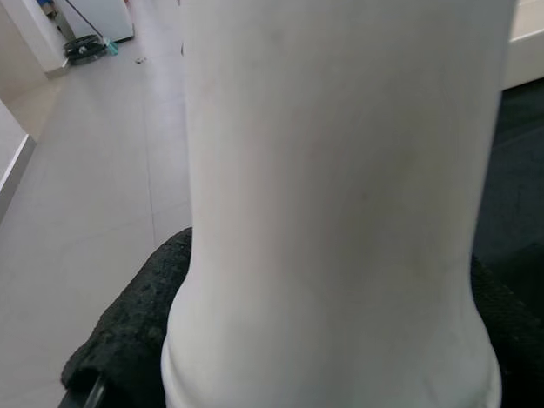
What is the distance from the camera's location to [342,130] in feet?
0.180

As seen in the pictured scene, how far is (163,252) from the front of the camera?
7.7cm

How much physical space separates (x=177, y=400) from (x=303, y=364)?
0.021m

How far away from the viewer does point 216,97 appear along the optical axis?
2.39 inches

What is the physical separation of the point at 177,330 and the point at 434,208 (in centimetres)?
5.0

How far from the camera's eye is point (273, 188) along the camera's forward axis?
0.058m

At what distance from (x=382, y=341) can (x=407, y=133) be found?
0.034 metres

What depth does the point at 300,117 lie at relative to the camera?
5.5 cm

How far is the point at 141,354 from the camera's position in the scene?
2.18 inches

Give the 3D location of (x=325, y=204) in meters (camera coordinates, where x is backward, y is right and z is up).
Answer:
(-0.057, 0.009, 0.000)

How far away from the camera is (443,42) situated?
5.4cm

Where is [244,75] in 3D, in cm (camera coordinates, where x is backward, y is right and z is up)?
(-5.7, -0.4, 2.1)

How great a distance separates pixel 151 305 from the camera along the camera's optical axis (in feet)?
0.203

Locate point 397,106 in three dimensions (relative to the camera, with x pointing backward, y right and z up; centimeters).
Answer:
(-5.5, 2.0, 1.5)

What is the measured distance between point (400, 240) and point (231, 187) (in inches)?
1.20

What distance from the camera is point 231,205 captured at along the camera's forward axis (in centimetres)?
6.2

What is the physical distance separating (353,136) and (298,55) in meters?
0.015
